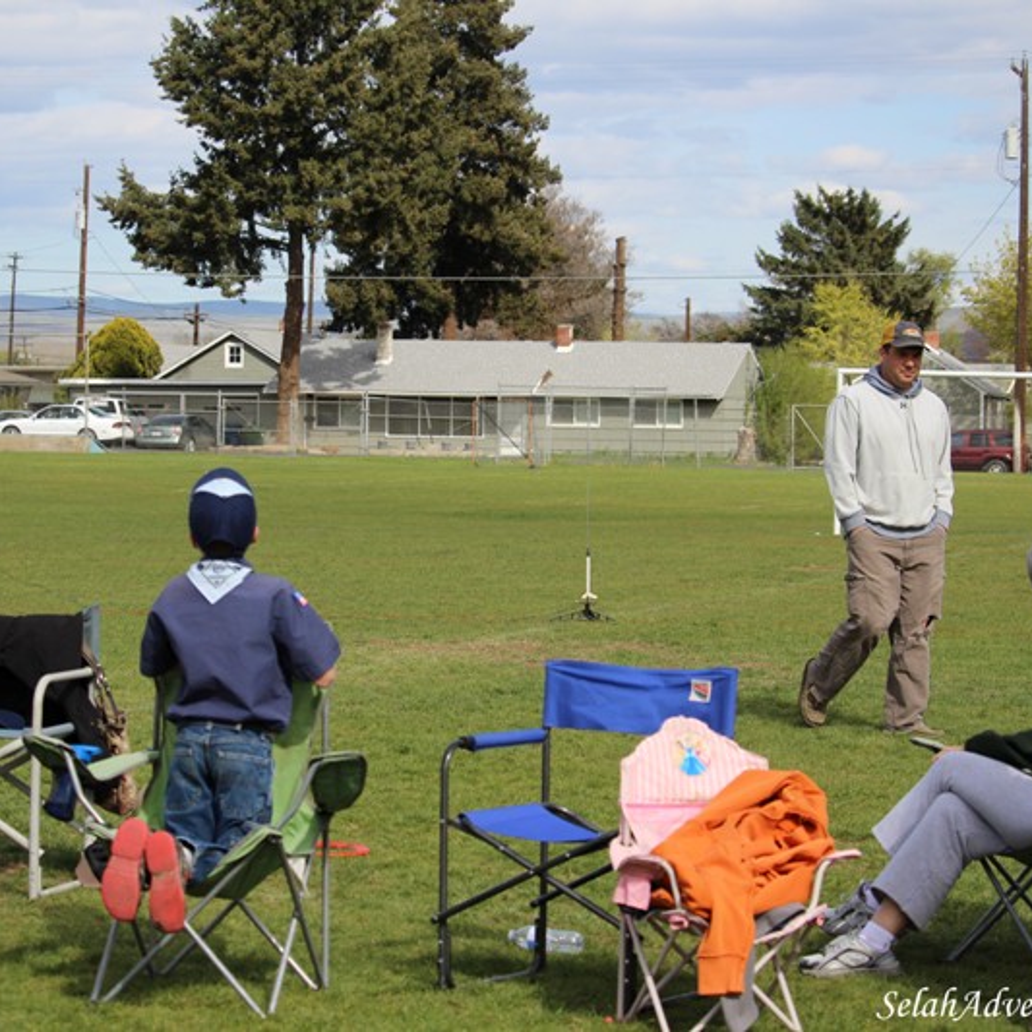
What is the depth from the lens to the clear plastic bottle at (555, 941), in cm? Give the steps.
Edges: (507, 934), (585, 946)
Real size across the line of sight: about 25.0 cm
Size in the image = sqrt((585 - 507)^2 + (946 - 934)^2) = 79 px
Focal length: about 1890 px
Depth = focal length * real size / size in the image = 1890 * 25.0 / 79 = 598.1 cm
